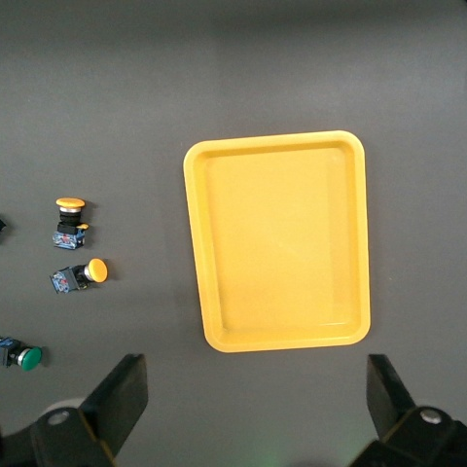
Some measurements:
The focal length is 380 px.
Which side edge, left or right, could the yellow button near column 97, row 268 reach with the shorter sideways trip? left
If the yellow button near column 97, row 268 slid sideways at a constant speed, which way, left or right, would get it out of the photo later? right
